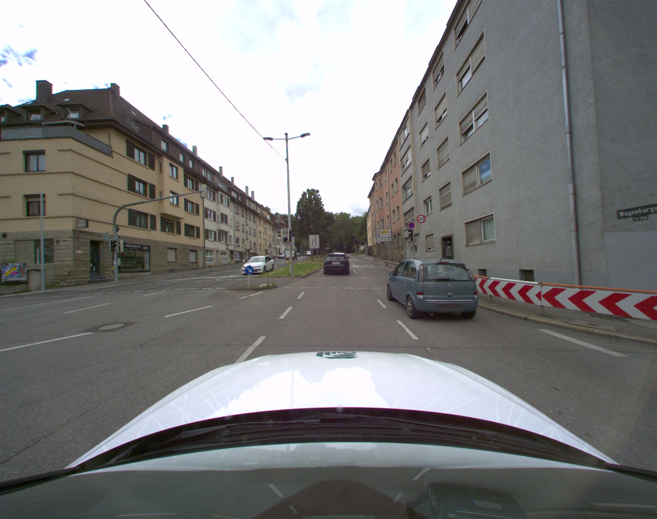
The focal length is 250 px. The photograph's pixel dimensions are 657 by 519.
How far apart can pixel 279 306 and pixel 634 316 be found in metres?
8.54

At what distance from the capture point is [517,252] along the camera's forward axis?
9.46 m

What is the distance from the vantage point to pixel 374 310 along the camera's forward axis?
294 inches

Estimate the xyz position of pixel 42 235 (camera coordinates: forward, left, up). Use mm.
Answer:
(16756, 19818, 1515)

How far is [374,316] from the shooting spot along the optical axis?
22.1ft

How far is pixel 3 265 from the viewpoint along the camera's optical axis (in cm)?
1682

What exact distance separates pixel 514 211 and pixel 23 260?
95.9ft

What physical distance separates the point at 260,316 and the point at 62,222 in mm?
19808

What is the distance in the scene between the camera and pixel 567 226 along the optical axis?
7.38m

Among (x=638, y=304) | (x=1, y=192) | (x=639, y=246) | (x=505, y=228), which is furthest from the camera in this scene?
(x=1, y=192)

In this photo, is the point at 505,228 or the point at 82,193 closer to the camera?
the point at 505,228

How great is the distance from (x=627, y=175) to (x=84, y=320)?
48.1ft

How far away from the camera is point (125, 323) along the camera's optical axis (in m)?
6.14

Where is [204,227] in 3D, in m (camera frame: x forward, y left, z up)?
(33.70, 17.60, 4.11)

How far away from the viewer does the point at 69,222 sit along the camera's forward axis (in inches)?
663

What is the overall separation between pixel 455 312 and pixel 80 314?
1031 centimetres

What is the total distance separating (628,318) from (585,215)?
9.14 feet

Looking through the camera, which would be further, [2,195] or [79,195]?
[2,195]

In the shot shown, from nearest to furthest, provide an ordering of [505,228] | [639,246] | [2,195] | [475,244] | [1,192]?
[639,246]
[505,228]
[475,244]
[1,192]
[2,195]

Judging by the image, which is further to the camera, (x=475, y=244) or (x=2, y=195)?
(x=2, y=195)

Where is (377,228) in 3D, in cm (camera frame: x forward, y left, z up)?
(3724, -671, 443)

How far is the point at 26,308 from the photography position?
886 centimetres

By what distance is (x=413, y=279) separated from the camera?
21.2 ft
